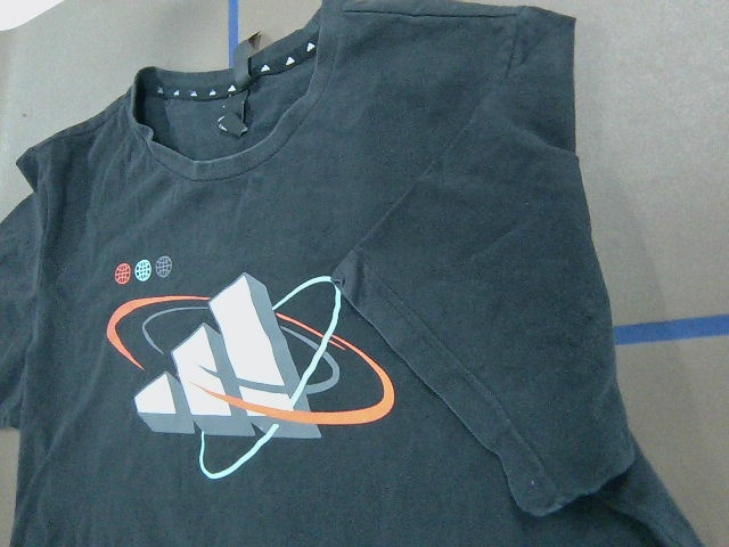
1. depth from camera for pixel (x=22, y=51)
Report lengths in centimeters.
56.2 cm.
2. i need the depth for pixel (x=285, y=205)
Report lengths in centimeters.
37.8 cm.
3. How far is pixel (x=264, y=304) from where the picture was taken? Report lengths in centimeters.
37.3 cm.
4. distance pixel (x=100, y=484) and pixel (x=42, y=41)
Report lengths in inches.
17.7 in.
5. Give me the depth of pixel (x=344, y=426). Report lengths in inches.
13.0 in.
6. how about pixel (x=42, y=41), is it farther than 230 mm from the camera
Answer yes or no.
Yes.
